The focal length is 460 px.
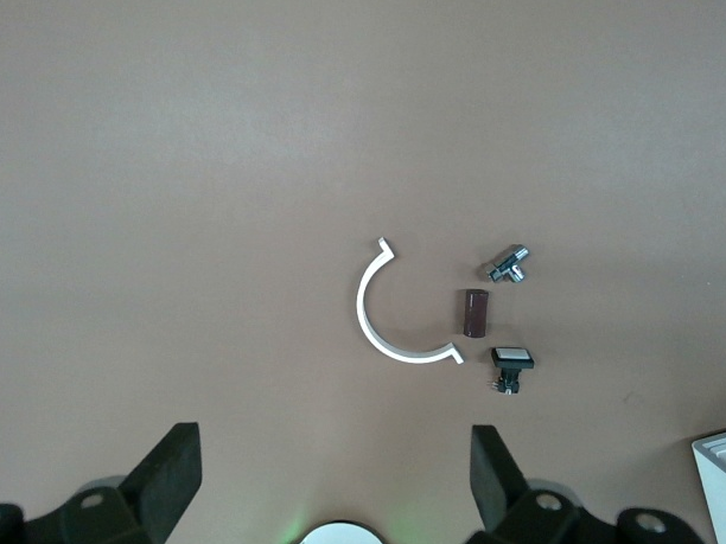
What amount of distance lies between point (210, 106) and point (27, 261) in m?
0.347

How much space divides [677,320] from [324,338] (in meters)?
0.481

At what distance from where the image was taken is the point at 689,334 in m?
0.616

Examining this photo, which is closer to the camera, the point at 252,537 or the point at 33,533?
the point at 33,533

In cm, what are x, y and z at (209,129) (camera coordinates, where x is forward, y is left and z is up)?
(60.0, 20.1, 18.6)

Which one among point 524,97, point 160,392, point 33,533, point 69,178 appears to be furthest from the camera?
point 160,392

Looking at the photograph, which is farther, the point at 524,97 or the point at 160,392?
the point at 160,392

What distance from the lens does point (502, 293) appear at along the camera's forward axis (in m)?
0.619

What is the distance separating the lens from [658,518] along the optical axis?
0.313ft

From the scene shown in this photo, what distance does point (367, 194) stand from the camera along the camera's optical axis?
0.605 metres

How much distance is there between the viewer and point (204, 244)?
630 millimetres

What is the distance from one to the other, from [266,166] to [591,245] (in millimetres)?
439

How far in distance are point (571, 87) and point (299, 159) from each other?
35.1 cm

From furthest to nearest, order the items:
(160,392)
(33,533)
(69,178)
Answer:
1. (160,392)
2. (69,178)
3. (33,533)

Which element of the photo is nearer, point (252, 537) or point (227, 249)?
point (227, 249)

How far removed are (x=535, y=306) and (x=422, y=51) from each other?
36.0 cm

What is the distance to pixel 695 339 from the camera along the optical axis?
617mm

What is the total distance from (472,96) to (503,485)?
54.3 cm

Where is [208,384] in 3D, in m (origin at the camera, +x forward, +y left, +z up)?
(0.669, 0.226, -0.165)

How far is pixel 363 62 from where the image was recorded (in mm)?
574

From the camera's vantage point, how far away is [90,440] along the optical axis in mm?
698

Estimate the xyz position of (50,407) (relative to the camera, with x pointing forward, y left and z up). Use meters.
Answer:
(0.691, 0.475, -0.205)

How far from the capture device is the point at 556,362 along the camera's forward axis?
633mm
